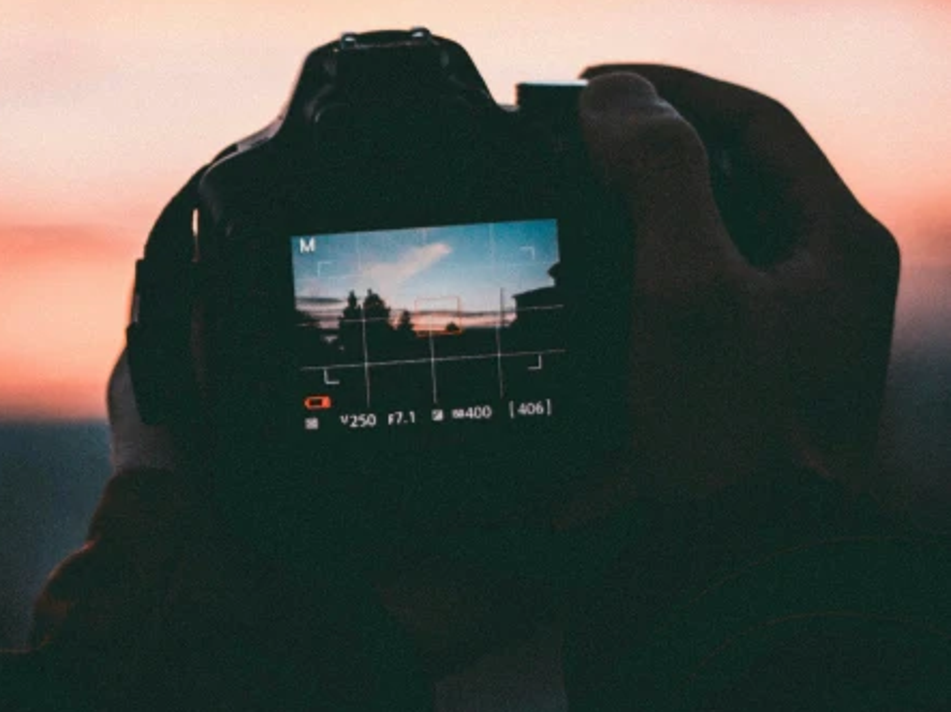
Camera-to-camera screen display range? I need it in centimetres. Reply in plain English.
Its depth is about 48 centimeters.

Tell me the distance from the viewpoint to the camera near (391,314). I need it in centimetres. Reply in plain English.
That's 48 centimeters.

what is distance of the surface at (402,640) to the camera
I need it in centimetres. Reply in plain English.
Estimated at 45 centimeters.

